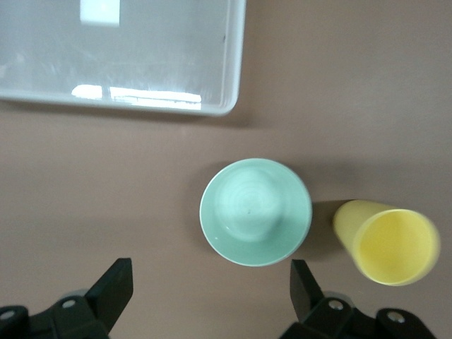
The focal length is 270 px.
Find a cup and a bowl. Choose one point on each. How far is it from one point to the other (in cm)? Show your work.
Cup: at (391, 241), depth ~ 30.3 cm
Bowl: at (256, 207), depth ~ 33.5 cm
Difference in the image plane ~ 15.1 cm
Depth difference = 33.5 - 30.3 = 3.2 cm
Distance = sqrt(difference in the image plane**2 + depth difference**2) = sqrt(15.1**2 + 3.2**2) = 15.4 cm
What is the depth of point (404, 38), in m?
0.308
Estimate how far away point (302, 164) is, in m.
0.328
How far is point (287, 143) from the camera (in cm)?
32.5
